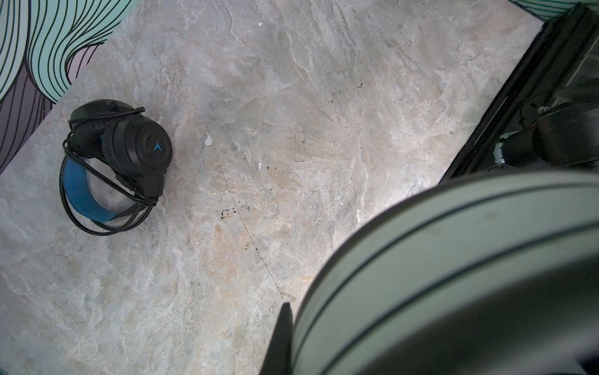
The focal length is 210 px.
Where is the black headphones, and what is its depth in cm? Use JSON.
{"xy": [115, 136], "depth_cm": 31.7}
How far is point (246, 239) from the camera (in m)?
0.393
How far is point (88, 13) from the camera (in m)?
0.418
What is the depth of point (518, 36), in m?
0.402
